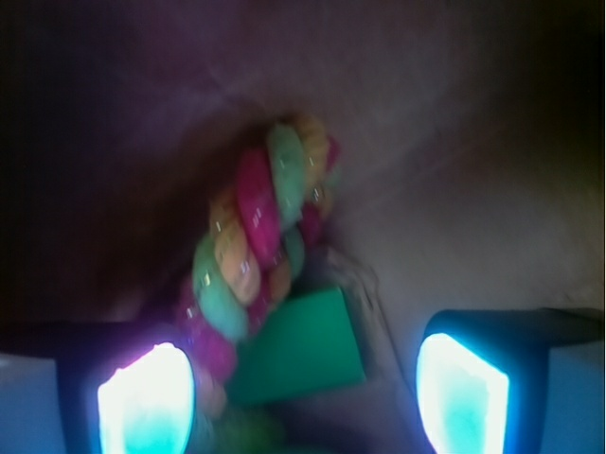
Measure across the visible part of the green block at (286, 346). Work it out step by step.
Real span ≈ 2.8 cm
Edges: (278, 309), (298, 395)
Apparent span = √((298 − 278)² + (395 − 309)²) = 88 px
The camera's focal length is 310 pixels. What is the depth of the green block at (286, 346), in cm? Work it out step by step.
Distance from the camera = focal length × real span / apparent span = 310 × 2.8 / 88 = 9.9 cm
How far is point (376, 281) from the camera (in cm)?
11.1
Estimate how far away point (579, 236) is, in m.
0.10
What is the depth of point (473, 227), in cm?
10.9
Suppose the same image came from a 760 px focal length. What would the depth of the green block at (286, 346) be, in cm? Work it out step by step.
Distance from the camera = focal length × real span / apparent span = 760 × 2.8 / 88 = 24.2 cm
